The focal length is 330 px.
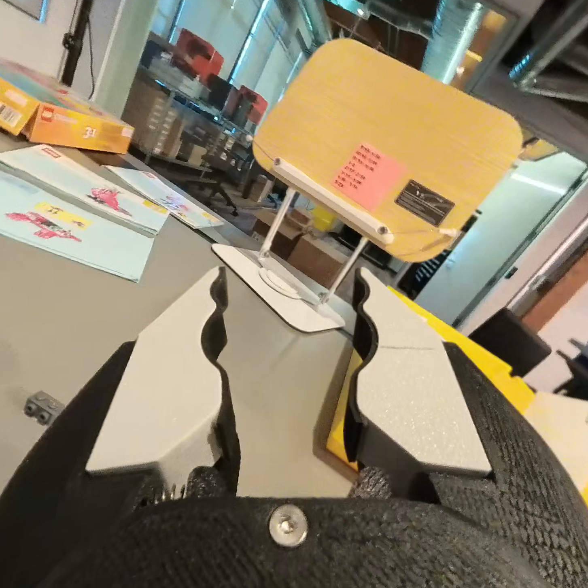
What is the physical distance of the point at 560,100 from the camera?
3.214 meters

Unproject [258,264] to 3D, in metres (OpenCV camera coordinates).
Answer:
(-0.065, -0.051, 0.577)

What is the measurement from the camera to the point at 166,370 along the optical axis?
0.270 feet

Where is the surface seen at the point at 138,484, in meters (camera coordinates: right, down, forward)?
(-0.029, 0.035, 0.058)

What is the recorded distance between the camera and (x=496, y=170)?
0.435m

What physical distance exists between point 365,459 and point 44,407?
17.9 cm

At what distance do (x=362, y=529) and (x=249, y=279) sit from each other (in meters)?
0.454

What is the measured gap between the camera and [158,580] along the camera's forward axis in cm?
4.4

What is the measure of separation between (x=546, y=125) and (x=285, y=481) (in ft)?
14.093

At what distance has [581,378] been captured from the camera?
1.975m

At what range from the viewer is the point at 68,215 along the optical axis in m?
0.369

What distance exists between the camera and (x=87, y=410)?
2.83 inches

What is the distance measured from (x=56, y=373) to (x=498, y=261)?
14.849 feet

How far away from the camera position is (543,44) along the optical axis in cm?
249.7

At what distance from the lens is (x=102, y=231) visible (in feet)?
1.247

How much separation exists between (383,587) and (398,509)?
0.42 inches

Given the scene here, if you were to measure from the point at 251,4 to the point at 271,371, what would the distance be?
5.968 metres

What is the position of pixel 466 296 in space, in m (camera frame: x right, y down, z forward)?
(2.144, 0.041, 4.100)
